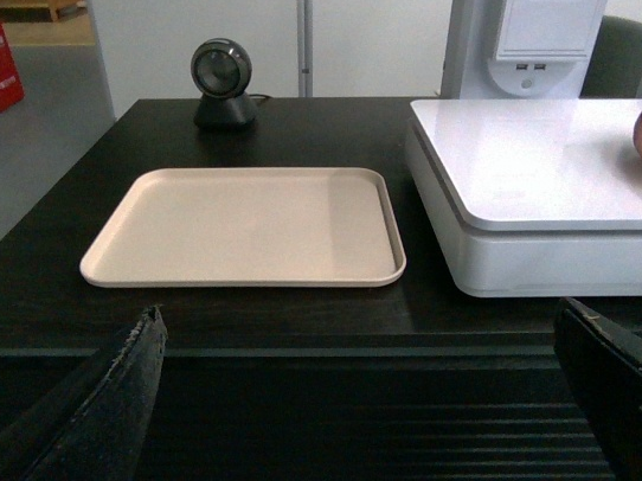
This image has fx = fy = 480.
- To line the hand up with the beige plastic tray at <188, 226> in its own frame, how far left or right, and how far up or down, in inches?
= 5.5 left, then 8.2 down
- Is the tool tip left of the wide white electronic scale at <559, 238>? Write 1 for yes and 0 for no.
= 1
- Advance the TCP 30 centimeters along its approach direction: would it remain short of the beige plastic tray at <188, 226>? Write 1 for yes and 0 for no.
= 1
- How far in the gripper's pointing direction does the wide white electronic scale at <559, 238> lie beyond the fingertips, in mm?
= 225
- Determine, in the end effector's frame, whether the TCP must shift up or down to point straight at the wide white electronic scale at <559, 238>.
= down
